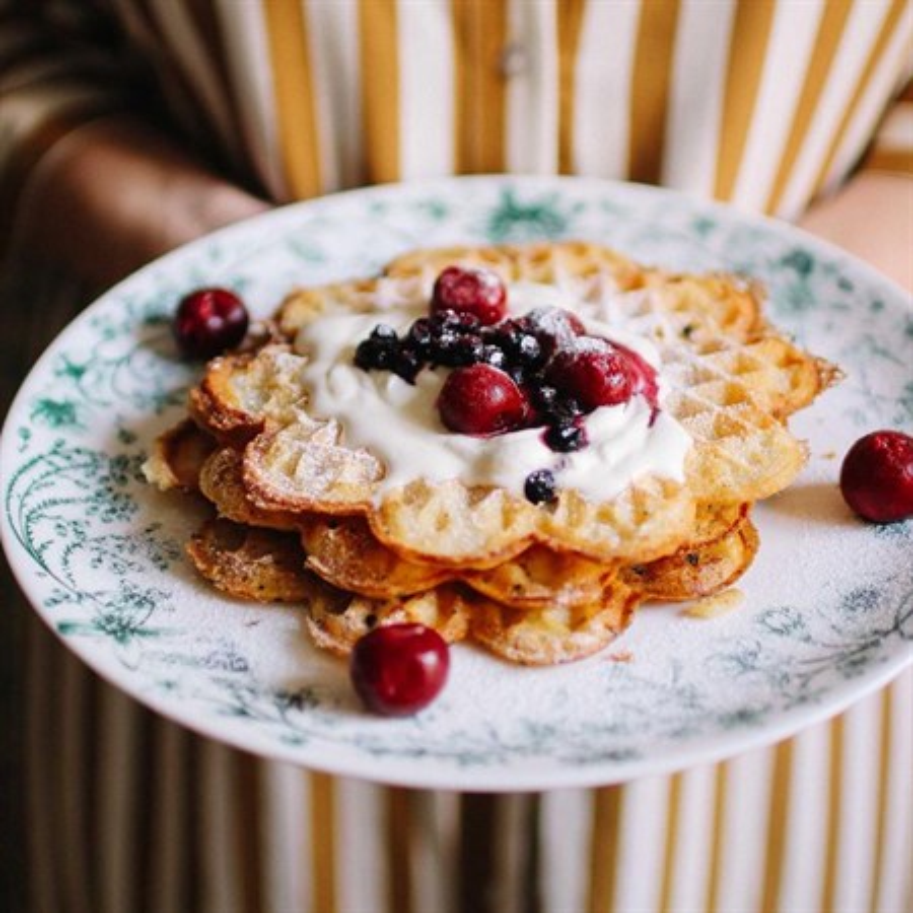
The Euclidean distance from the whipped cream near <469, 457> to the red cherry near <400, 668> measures 6.6 centimetres.
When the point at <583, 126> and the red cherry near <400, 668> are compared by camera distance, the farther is the point at <583, 126>.
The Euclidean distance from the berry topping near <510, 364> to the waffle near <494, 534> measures 5.4 centimetres.
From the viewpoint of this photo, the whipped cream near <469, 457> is 48.7 centimetres away.
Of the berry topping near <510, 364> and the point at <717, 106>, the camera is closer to the berry topping near <510, 364>.
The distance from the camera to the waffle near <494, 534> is 46.9 centimetres.
